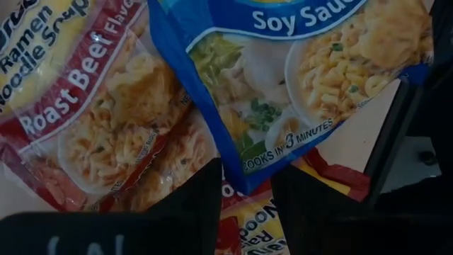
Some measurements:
Specify the displacement of the fingertips to the red Roast Beef packet near column 106, row 106, resolved along the gripper's left-right, up-down and forward-back axes. Give it in cm. No need to be exact. Number only. Use signs: + is right and down and forward. -> (-7, -3, 1)
Specify the displacement of the fingertips to the blue Soy Sauce packet near column 297, row 64, resolved along the gripper's left-right, up-down and forward-back axes. Give it in cm. No need to be exact. Number only. Positive means right and down and forward. -> (2, -5, 0)
